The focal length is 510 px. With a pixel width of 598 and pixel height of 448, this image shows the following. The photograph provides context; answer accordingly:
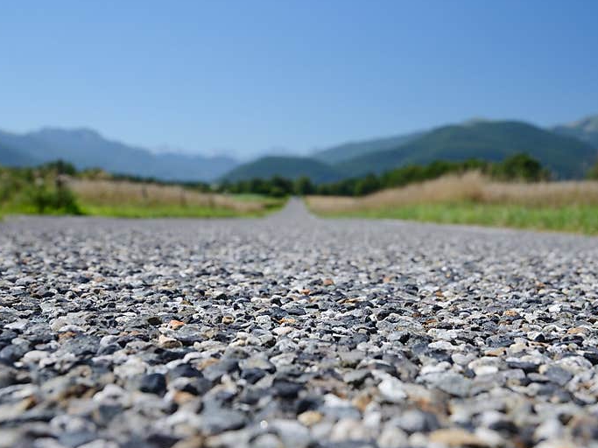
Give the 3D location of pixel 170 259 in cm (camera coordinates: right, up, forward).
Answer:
(-159, -44, 642)

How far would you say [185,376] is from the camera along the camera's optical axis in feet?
7.13

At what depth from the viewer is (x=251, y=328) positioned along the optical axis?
3009 millimetres

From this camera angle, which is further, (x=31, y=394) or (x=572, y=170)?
(x=572, y=170)

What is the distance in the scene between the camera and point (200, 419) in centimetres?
178

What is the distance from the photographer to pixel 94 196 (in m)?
25.2

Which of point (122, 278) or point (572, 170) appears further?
point (572, 170)

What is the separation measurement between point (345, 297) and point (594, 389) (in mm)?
2122

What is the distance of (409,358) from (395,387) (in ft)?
1.47

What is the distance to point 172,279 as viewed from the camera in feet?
15.5

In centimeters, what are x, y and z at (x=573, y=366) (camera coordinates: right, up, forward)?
(129, -67, 229)

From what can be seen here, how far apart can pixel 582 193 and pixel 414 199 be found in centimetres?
1021

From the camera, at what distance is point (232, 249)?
8.07 metres

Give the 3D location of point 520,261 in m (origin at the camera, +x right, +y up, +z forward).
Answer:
(2.96, -0.50, 6.62)

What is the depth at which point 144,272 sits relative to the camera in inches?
203

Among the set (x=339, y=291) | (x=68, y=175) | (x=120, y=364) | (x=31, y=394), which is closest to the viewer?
(x=31, y=394)

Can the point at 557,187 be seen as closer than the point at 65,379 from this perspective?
No

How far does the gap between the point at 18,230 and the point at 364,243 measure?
7.14 metres

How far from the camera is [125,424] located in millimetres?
1756

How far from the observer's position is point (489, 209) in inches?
728

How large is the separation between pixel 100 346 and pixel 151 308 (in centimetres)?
91

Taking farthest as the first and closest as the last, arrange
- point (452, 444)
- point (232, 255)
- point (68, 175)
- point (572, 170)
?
1. point (68, 175)
2. point (572, 170)
3. point (232, 255)
4. point (452, 444)

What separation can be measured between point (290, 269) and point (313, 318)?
2409 millimetres
